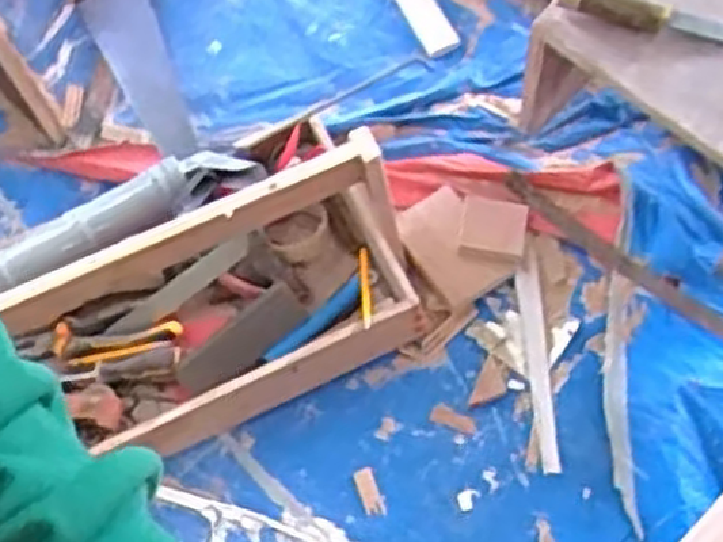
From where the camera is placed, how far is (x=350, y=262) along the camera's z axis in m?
1.202

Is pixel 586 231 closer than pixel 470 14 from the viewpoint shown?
Yes

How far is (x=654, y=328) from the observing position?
1120 mm

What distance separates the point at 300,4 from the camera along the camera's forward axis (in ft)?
4.349

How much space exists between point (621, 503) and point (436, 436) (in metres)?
0.206

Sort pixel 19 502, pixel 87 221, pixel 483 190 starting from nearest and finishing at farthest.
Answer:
1. pixel 19 502
2. pixel 87 221
3. pixel 483 190

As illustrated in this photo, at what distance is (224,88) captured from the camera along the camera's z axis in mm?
1296

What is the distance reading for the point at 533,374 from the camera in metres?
1.116

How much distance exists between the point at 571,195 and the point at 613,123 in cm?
11.7

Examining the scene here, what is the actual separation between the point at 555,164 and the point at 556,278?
136mm

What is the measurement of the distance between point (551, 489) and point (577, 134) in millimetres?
430

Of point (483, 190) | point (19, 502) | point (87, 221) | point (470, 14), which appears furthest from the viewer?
point (470, 14)

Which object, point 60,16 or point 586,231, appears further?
point 60,16

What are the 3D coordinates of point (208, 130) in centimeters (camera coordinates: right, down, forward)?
(-18.4, -16.9, 128.8)

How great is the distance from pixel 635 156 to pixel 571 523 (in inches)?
17.61

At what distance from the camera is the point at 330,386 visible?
112.7cm

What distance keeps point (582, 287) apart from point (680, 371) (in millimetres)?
146

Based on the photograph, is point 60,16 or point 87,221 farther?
point 60,16

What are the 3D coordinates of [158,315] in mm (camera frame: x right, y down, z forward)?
(-217, 48, 1137)

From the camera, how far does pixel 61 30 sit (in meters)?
1.333

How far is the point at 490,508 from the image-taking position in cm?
106.7

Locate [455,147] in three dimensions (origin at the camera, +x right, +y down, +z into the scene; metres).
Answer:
(0.111, -0.146, 1.232)

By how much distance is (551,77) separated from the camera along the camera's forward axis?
119.9 cm
